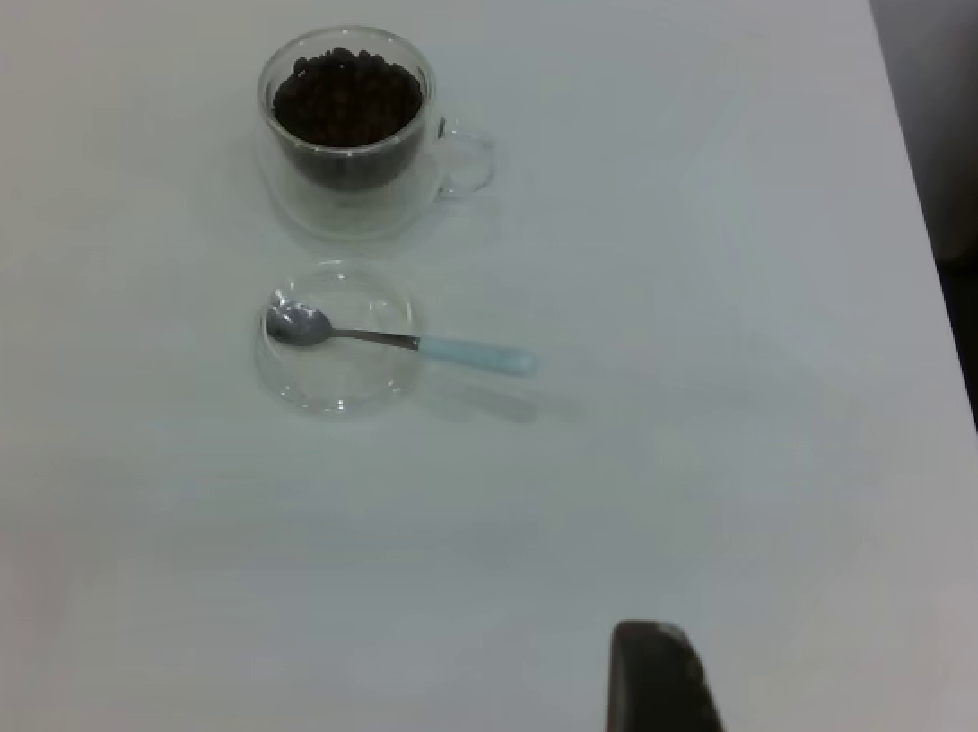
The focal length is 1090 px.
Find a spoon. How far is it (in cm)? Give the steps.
Position in the image: (295, 325)
Edge pixels: (265, 313), (520, 375)
Size in the image = √((520 − 265)² + (375 − 313)²) = 262 px
Physical size ≈ 13.2 cm
Distance = focal length × physical size / size in the image = 1090 × 13.2 / 262 = 54.9 cm
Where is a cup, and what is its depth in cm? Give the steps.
Position in the image: (347, 192)
Edge pixels: (312, 32), (409, 221)
Size in the image = √((409 − 312)² + (221 − 32)²) = 212 px
Physical size ≈ 10.7 cm
Distance = focal length × physical size / size in the image = 1090 × 10.7 / 212 = 55.0 cm
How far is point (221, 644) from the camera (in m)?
0.474
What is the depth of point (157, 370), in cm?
54.0
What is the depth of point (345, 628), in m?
0.477
